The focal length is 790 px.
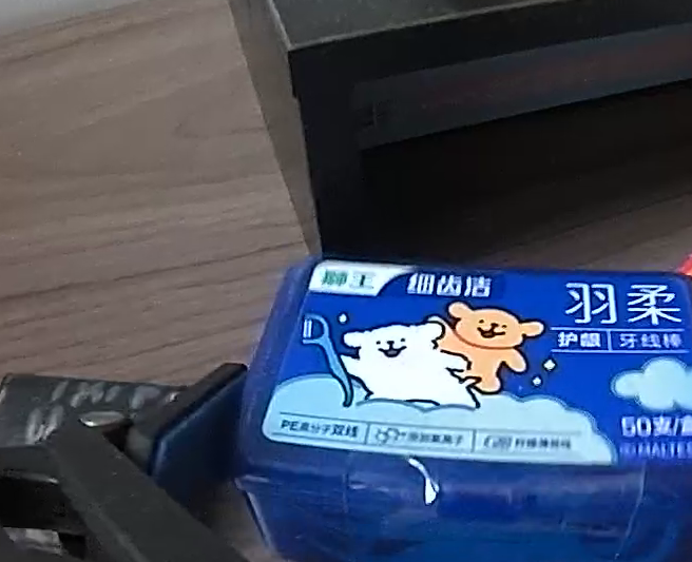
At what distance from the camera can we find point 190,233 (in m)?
0.224

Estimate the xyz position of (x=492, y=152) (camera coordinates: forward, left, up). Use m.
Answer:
(0.236, -0.045, 0.039)

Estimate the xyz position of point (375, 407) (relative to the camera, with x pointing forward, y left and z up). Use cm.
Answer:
(12.6, -0.4, -2.0)

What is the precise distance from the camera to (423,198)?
224 millimetres

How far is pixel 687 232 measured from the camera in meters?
0.205

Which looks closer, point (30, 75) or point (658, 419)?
point (658, 419)

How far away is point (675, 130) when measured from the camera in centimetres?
23.6

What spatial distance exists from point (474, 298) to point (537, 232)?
0.251ft

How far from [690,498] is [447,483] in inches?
1.48

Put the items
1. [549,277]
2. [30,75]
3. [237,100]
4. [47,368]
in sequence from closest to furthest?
[549,277], [47,368], [237,100], [30,75]

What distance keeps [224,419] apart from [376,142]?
0.131m

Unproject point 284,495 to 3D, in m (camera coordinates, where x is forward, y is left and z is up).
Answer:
(0.123, 0.011, -0.034)

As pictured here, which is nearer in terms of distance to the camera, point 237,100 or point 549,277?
point 549,277

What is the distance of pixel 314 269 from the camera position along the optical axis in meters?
0.153

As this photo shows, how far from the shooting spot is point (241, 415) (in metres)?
0.129

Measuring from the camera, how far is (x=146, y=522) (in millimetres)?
81

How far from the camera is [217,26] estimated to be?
306 mm

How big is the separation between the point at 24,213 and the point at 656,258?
0.192 meters

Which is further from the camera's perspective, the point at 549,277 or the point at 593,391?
the point at 549,277

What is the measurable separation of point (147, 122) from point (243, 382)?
0.156 m

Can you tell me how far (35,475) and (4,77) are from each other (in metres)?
0.251

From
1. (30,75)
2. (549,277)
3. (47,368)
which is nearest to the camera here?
(549,277)

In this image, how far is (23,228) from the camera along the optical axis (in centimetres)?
23.3
